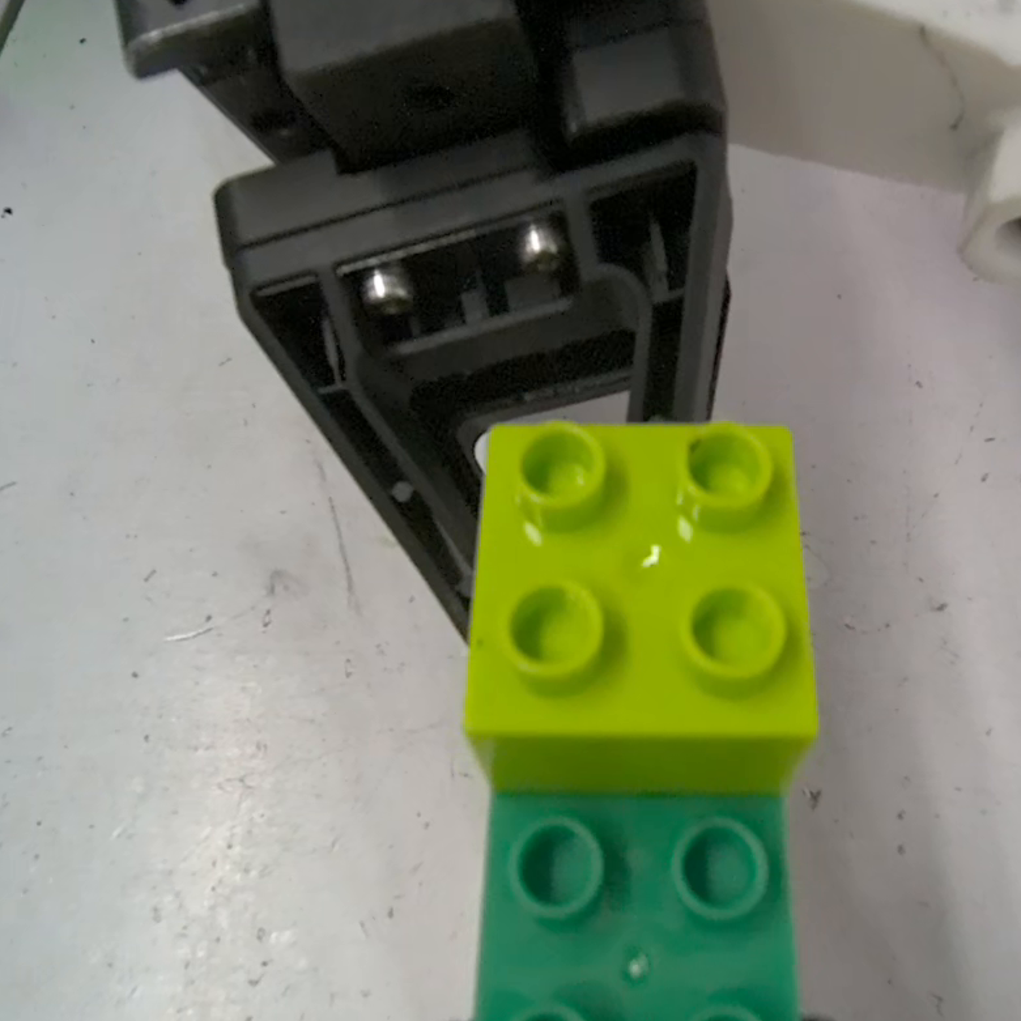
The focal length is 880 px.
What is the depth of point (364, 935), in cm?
16.0
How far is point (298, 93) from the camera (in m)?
0.098
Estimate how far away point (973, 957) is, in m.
0.163
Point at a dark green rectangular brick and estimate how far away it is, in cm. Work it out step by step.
Location: (633, 890)
Endpoints: (478, 984), (795, 988)
Apparent size = √((795 - 478)² + (988 - 984)²) = 317 px
True size ≈ 3.0 cm
Depth = focal length × true size / apparent size = 880 × 3.0 / 317 = 8.3 cm
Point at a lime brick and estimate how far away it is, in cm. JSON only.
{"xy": [642, 624], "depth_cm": 8.3}
